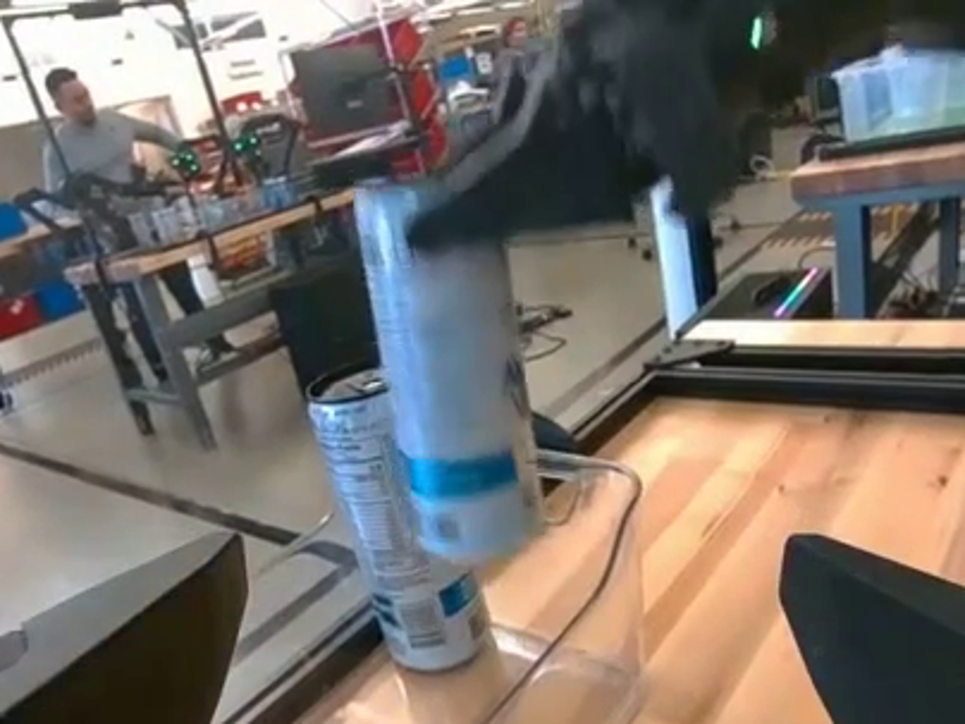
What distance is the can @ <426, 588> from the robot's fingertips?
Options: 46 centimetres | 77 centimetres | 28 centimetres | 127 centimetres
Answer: 28 centimetres
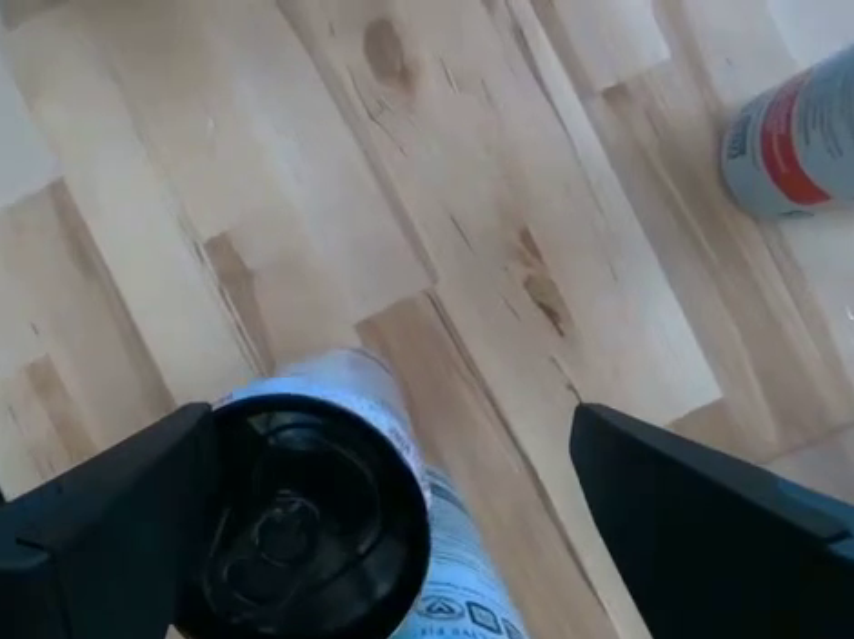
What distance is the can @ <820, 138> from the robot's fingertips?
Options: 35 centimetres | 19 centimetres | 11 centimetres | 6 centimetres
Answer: 19 centimetres
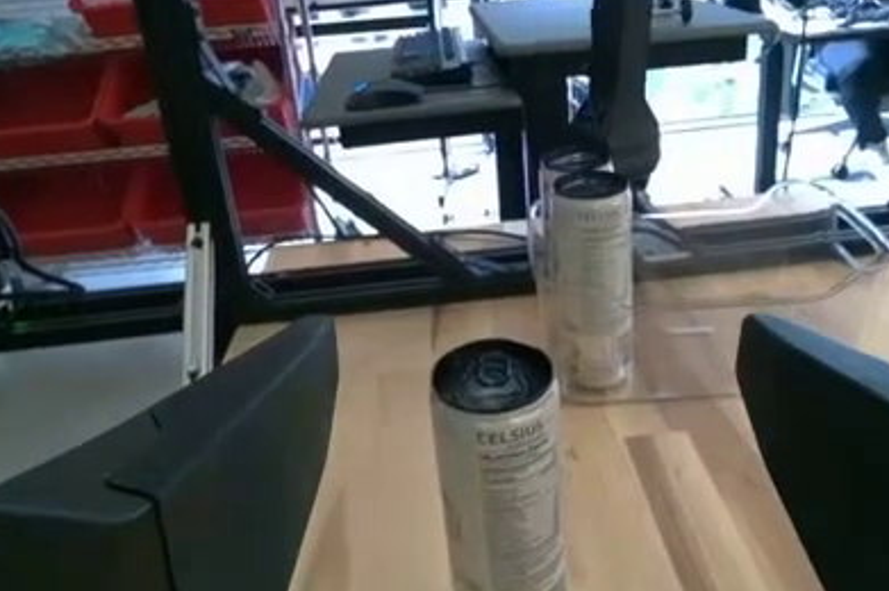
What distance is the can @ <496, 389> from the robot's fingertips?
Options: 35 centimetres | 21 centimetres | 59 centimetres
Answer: 21 centimetres
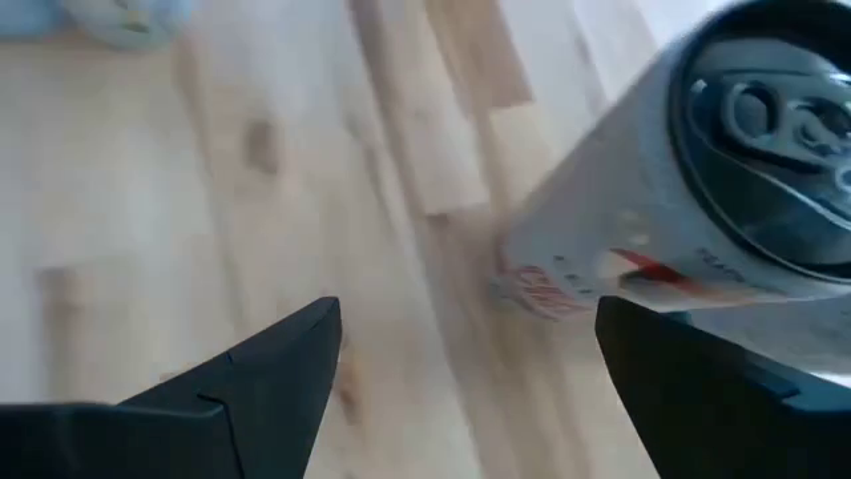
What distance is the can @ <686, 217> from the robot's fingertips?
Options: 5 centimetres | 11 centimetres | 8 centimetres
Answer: 5 centimetres
